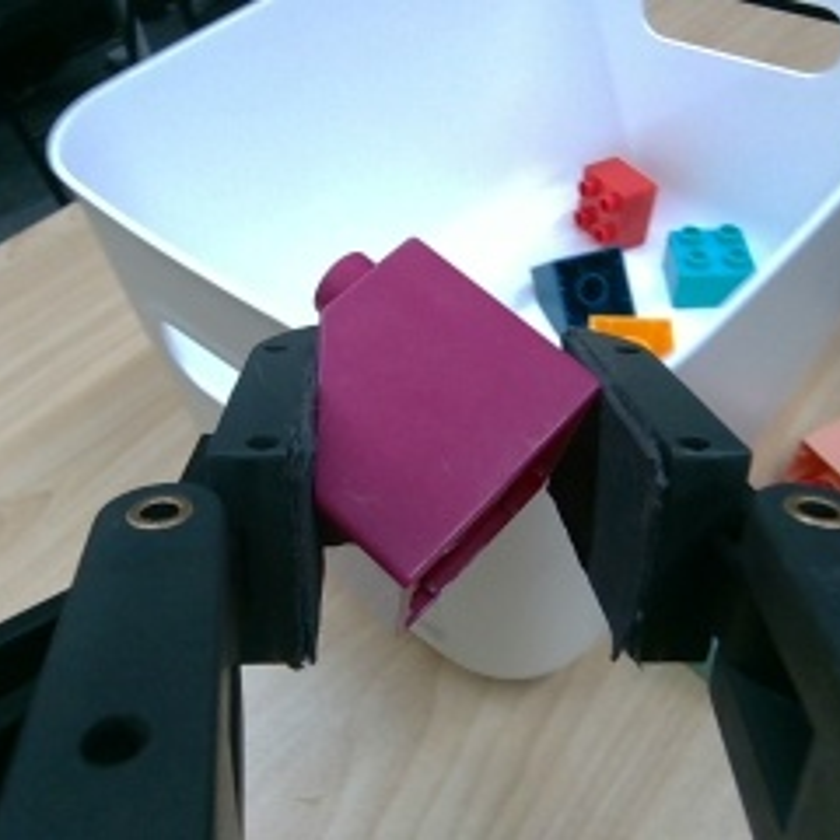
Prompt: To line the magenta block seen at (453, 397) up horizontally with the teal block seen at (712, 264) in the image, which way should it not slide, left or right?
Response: Left.

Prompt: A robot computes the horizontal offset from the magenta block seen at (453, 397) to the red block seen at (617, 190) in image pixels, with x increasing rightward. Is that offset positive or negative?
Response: Positive.

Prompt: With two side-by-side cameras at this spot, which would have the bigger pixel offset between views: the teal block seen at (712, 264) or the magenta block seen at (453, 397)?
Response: The magenta block.

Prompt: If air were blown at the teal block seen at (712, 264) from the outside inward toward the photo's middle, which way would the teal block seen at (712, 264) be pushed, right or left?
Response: Left.

